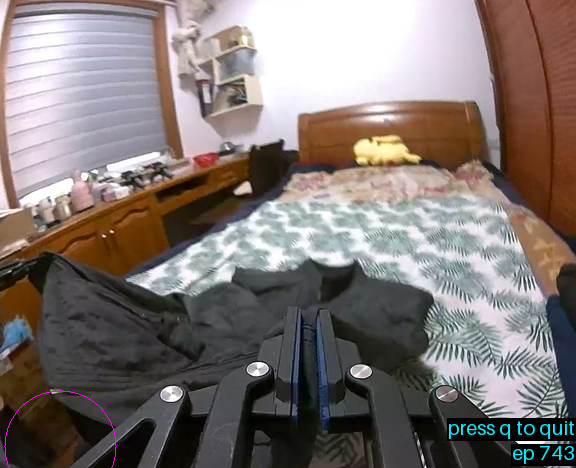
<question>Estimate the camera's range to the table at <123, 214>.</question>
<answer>1.35 m</answer>
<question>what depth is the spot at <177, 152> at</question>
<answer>2.18 m</answer>
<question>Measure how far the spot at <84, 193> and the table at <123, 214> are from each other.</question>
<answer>0.33 m</answer>
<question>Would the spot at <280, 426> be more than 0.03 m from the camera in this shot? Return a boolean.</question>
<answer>True</answer>
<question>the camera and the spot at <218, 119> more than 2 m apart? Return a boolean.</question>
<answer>True</answer>
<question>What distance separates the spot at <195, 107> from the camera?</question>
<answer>2.30 m</answer>
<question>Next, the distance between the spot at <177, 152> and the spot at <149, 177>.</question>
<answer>0.47 m</answer>
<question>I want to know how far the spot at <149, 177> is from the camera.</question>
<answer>1.80 m</answer>
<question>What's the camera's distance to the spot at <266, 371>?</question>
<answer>0.07 m</answer>
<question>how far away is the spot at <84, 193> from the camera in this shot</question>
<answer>1.31 m</answer>
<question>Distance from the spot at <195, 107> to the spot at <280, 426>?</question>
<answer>2.69 m</answer>
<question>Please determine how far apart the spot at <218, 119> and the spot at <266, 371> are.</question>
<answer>2.80 m</answer>
